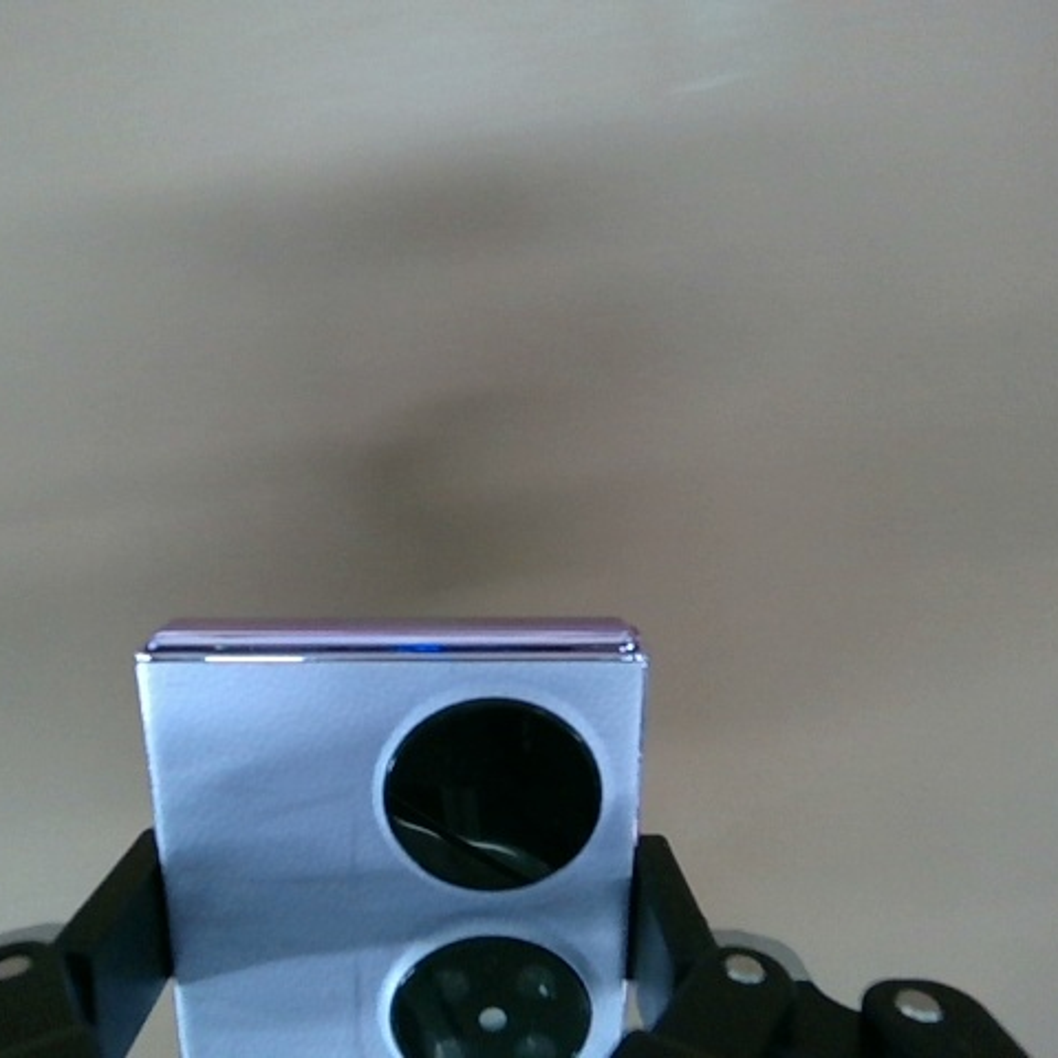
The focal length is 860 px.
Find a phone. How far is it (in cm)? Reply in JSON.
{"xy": [395, 803], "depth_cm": 12.7}
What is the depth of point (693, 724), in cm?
37.7
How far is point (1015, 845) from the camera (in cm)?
41.5
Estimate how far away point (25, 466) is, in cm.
31.5
